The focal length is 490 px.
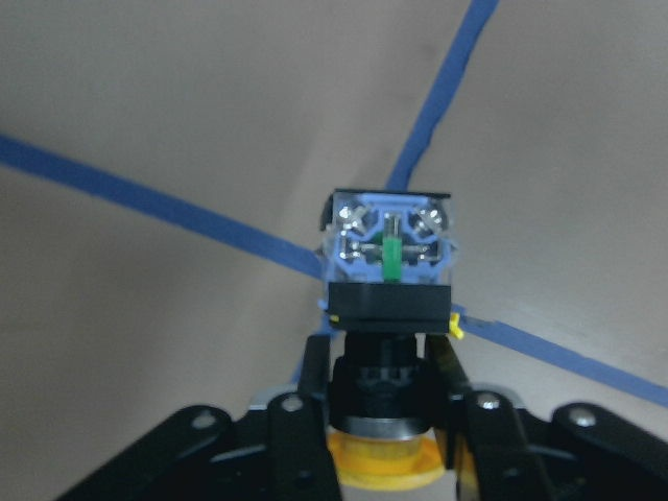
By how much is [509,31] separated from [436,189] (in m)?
0.067

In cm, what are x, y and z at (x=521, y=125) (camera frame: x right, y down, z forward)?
(7.2, -4.9, 19.5)

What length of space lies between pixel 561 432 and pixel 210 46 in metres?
0.161

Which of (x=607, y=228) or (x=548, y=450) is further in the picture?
(x=607, y=228)

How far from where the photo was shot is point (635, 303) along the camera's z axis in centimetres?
21.9

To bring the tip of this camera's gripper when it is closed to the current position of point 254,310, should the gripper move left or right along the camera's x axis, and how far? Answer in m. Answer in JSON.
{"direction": "left", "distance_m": 0.044}

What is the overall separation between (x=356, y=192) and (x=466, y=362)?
0.348ft

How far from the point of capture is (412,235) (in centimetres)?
12.5

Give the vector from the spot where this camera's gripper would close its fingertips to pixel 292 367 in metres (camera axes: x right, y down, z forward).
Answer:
(-0.030, 0.006, 0.024)

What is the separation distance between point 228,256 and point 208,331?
28mm

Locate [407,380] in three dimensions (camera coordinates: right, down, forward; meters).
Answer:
(0.017, 0.034, 0.125)

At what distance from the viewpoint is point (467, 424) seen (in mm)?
107

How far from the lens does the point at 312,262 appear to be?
180 mm

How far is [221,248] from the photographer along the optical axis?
0.570ft

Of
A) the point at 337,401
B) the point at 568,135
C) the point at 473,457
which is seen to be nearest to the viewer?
the point at 473,457

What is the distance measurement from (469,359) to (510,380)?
2.3 cm

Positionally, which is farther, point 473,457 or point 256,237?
point 256,237

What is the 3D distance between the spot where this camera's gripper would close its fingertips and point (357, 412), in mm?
38

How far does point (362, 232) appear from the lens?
124 mm

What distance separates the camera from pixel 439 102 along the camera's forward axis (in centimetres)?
19.0

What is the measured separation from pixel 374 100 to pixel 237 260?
0.077m

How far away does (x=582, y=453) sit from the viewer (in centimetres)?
9.8

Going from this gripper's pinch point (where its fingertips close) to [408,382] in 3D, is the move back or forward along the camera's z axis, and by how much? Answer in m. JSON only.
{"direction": "back", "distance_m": 0.034}

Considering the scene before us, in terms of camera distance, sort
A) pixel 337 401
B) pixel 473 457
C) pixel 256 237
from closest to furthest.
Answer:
1. pixel 473 457
2. pixel 337 401
3. pixel 256 237

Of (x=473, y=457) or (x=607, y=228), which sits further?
(x=607, y=228)

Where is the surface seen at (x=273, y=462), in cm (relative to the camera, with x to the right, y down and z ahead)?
(-1.2, 3.8, 8.7)

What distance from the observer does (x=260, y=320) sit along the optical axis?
0.179m
